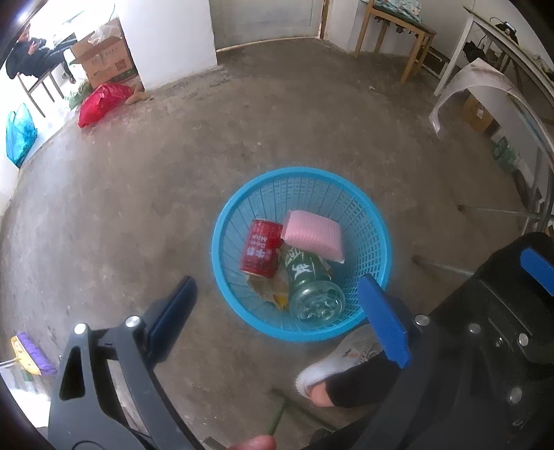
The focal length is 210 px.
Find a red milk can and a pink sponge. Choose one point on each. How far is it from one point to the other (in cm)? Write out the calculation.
Red milk can: pixel (260, 249), depth: about 32.1 cm
Pink sponge: pixel (313, 234), depth: about 32.1 cm
Gap in the image plane: about 8.3 cm
Depth gap = 32.1 - 32.1 = 0.0 cm
Distance = sqrt(gap in the image plane^2 + depth gap^2) = sqrt(8.3^2 + 0.0^2) = 8.3 cm
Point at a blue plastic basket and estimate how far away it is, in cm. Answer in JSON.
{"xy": [363, 204], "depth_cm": 30.8}
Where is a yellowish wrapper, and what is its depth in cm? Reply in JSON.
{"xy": [273, 292], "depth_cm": 38.3}
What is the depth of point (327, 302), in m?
0.24
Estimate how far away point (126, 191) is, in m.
0.54
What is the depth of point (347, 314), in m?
0.26
